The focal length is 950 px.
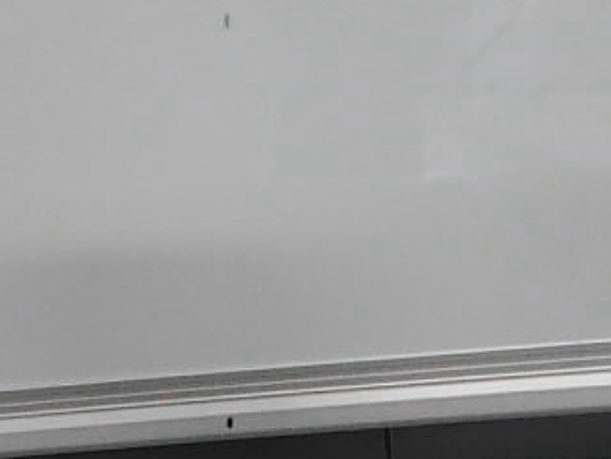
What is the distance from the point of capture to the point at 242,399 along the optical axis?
235 mm

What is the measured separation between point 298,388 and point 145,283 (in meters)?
0.047

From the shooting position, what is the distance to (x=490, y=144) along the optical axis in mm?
210

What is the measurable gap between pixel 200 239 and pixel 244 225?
0.011 meters

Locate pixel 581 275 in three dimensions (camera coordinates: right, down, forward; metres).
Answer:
(0.066, 0.011, 0.225)

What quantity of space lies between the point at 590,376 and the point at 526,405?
0.056 ft

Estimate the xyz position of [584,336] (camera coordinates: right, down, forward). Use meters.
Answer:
(0.069, 0.026, 0.232)

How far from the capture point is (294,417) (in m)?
0.237

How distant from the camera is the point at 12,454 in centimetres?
25.5

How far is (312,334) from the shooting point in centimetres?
23.2

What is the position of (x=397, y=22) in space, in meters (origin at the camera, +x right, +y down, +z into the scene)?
(0.019, -0.042, 0.198)

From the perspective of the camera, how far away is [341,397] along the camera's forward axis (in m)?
0.234

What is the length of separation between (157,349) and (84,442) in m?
0.034

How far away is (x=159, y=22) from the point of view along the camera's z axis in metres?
0.201

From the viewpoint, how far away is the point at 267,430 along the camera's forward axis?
23.9 centimetres

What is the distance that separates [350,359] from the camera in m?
0.236

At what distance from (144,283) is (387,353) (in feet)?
0.203
